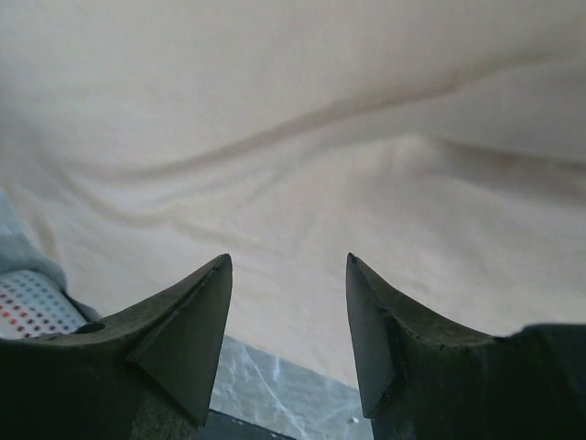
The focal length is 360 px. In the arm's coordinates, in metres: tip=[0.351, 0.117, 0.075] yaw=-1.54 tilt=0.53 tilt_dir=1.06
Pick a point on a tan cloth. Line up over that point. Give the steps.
Tan cloth: pixel (178, 133)
Going straight down, the gripper lands at: (347, 188)
Error right in the image ≈ -0.118 m
Error up in the image ≈ 0.012 m
Image right, in the arm's axes = (cos(yaw), sin(yaw)) = (cos(-1.54), sin(-1.54)) = (0.031, -1.000)
Image up, in the arm's axes = (-sin(yaw), cos(yaw)) = (1.000, 0.031)
Move = error right × image right + error up × image up = -0.118 × (0.031, -1.000) + 0.012 × (1.000, 0.031) = (0.008, 0.118) m
Target = tip + move = (0.351, 0.117) + (0.008, 0.118) = (0.359, 0.235) m
Distance to move = √(0.008² + 0.118²) = 0.118 m
Lined up before the move (within 0.02 m)? 0.118 ≥ 0.02, so no
